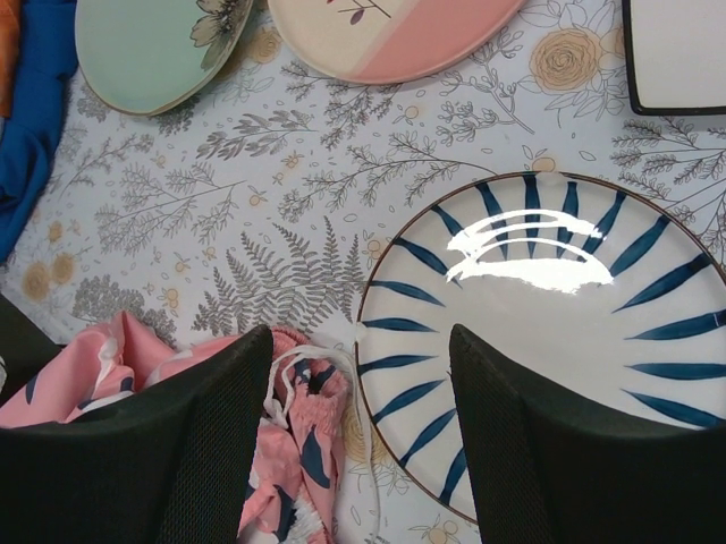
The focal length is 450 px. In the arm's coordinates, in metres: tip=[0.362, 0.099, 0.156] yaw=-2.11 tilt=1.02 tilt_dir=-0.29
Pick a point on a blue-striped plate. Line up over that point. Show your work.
Blue-striped plate: at (568, 329)
Spot straight below the gripper: (446, 328)
Offset right in the image ≈ 0.069 m
Offset up in the image ≈ 0.001 m
Image right, in the arm's axes = (cos(yaw), sin(yaw)) = (cos(-2.11), sin(-2.11)) = (-0.513, -0.858)
Image up, in the arm's axes = (-sin(yaw), cos(yaw)) = (0.858, -0.513)
Move = offset right · image right + offset up · image up = 0.069 · (-0.513, -0.858) + 0.001 · (0.858, -0.513) = (-0.035, -0.060) m
New position = tip + move = (0.362, 0.099) + (-0.035, -0.060) = (0.327, 0.039) m
Distance to move = √((-0.035)² + (-0.060)²) = 0.069 m
Lined up before the move (within 0.02 m)? 0.069 ≥ 0.02, so no
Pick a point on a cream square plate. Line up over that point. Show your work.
Cream square plate: at (681, 56)
Spot straight below the gripper: (446, 328)
Offset right in the image ≈ 0.128 m
Offset up in the image ≈ 0.141 m
Image right, in the arm's axes = (cos(yaw), sin(yaw)) = (cos(-2.11), sin(-2.11)) = (-0.513, -0.858)
Image up, in the arm's axes = (-sin(yaw), cos(yaw)) = (0.858, -0.513)
Move = offset right · image right + offset up · image up = 0.128 · (-0.513, -0.858) + 0.141 · (0.858, -0.513) = (0.055, -0.182) m
New position = tip + move = (0.362, 0.099) + (0.055, -0.182) = (0.417, -0.083) m
Distance to move = √(0.055² + (-0.182)²) = 0.190 m
Lined up before the move (within 0.02 m)? 0.190 ≥ 0.02, so no
